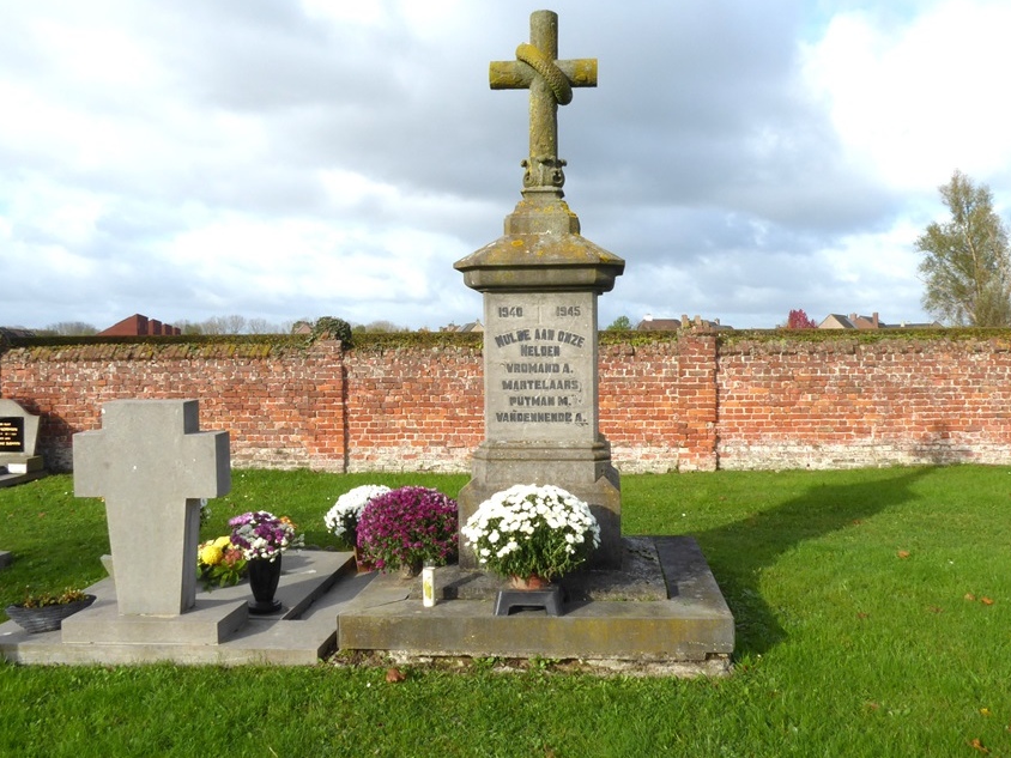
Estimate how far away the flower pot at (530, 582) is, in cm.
532.4
